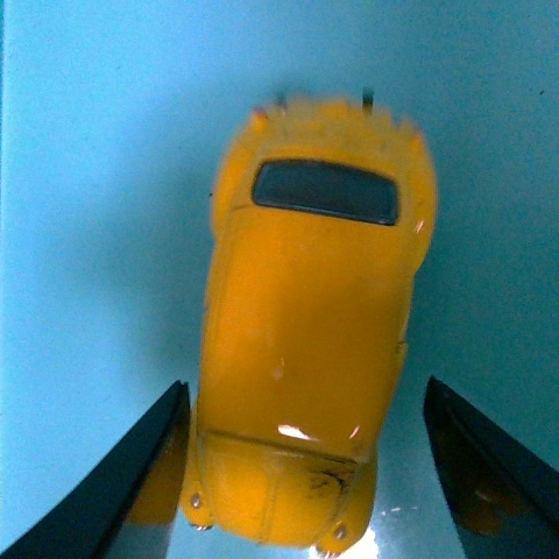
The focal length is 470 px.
What is the vertical displacement of the toy seen at (323, 216) from the gripper axis in the gripper's own frame (cm)?
Answer:
Around 3.8 centimetres up, I think.
Can you tell how far the toy seen at (323, 216) is from the camera (cm)?
Answer:
Roughly 8.5 centimetres from the viewpoint.
Relative to the gripper, how far over to the left or right is the toy seen at (323, 216) (cm)?
Answer:
My estimate is 0.3 centimetres right.
